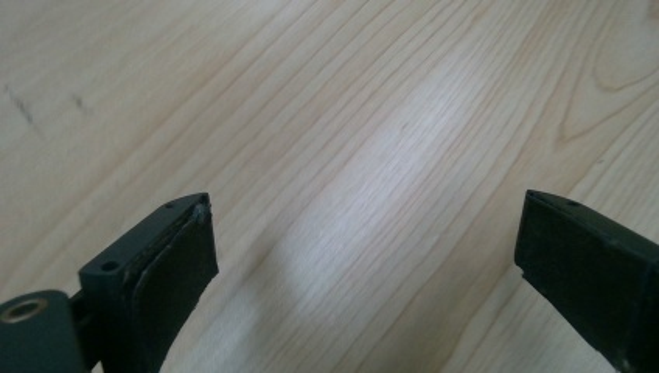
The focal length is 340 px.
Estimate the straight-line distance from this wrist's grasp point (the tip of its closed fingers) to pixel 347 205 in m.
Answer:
0.025

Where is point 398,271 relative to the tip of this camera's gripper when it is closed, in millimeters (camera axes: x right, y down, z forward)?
(16, 24, 14)

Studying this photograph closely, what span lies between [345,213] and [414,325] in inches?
1.91

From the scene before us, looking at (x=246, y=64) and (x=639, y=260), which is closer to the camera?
(x=639, y=260)

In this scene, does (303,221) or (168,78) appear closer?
(303,221)

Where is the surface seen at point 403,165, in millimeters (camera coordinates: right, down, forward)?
(31, -9, 142)

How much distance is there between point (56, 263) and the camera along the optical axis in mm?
142

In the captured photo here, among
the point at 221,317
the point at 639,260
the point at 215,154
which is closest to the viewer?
the point at 639,260

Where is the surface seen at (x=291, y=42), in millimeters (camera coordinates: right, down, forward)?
(-19, -72, 169)

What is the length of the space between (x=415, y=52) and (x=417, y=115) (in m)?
0.035

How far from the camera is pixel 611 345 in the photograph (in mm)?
68

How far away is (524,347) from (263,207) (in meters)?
0.109

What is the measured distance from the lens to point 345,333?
0.122 metres

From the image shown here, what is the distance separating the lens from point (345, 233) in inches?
5.28

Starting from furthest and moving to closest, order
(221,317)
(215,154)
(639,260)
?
(215,154) > (221,317) > (639,260)

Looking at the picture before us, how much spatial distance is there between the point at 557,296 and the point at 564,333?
0.049 metres

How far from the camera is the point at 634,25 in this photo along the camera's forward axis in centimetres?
15.4

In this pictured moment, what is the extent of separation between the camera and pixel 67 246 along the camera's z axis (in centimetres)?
14.4

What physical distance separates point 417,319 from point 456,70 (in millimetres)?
110

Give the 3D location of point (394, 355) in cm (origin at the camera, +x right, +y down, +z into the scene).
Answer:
(2.3, 5.9, 11.8)

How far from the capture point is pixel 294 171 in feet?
0.478

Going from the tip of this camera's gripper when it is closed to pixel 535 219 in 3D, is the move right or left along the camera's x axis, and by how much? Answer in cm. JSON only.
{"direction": "right", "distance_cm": 4.4}

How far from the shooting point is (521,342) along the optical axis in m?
0.115

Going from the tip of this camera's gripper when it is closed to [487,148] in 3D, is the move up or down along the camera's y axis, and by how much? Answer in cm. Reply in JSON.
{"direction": "up", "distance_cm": 2.4}

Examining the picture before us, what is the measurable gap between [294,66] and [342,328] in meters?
0.120

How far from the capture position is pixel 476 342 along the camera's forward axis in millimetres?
117
